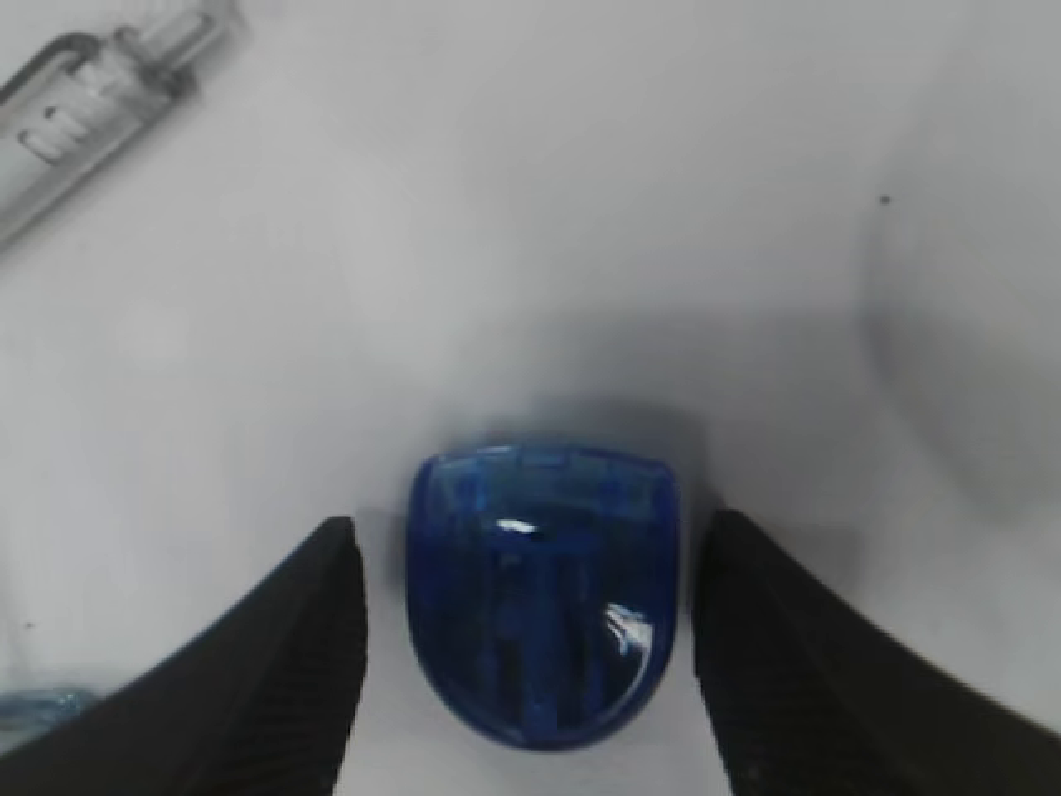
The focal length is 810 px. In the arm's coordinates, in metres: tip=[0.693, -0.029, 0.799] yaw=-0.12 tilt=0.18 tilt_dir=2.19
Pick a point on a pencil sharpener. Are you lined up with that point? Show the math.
Pencil sharpener: pixel (544, 599)
Where the gripper would land: (525, 537)
Offset right in the image ≈ 0.004 m
Offset up in the image ≈ -0.002 m
Image right, in the arm's axes = (cos(yaw), sin(yaw)) = (cos(-0.12), sin(-0.12)) = (0.993, -0.120)
Image up, in the arm's axes = (-sin(yaw), cos(yaw)) = (0.120, 0.993)
Move = offset right × image right + offset up × image up = 0.004 × (0.993, -0.120) + (-0.002) × (0.120, 0.993) = (0.004, -0.002) m
New position = tip + move = (0.693, -0.029) + (0.004, -0.002) = (0.697, -0.031) m
Length of the move = √(0.004² + (-0.002)²) = 0.004 m
Lined up (within 0.02 m)? 0.004 < 0.02, so yes
